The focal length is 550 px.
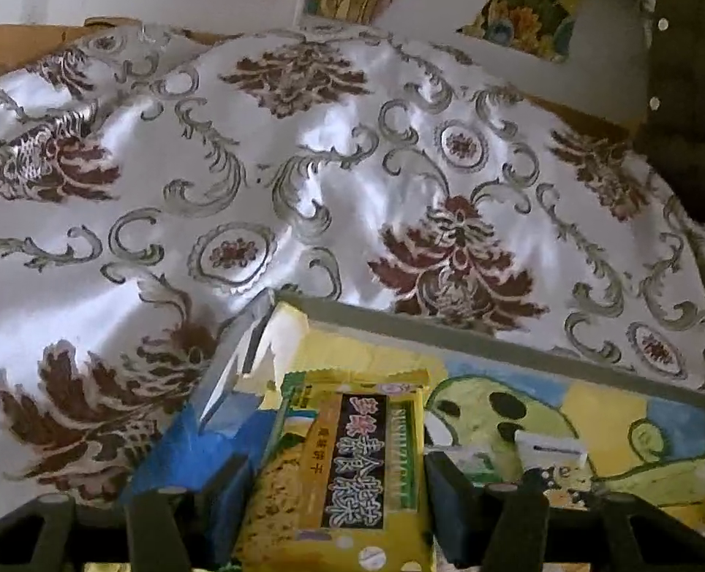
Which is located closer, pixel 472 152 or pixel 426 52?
pixel 472 152

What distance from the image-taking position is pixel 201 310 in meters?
0.339

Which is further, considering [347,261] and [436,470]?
[347,261]

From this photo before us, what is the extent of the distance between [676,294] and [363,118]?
1.269ft

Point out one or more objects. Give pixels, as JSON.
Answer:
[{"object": "yellow biscuit packet", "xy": [341, 489]}]

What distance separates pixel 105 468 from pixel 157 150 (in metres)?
0.347

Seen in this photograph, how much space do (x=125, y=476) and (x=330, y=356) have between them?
6.28 inches

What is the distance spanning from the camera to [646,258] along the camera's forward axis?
55.2cm

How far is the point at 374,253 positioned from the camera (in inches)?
17.93

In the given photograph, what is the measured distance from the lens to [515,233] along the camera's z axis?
524 millimetres

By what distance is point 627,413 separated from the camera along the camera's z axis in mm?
335

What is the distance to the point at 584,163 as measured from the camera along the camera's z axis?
61.2cm

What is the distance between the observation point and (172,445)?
0.628 ft

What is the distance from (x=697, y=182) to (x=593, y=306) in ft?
1.338

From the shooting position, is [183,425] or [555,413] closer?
[183,425]

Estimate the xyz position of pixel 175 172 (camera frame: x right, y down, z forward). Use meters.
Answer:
(-0.153, -0.100, 0.447)

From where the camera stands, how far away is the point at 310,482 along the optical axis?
0.424 feet

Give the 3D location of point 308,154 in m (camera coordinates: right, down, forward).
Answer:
(-0.040, -0.122, 0.489)
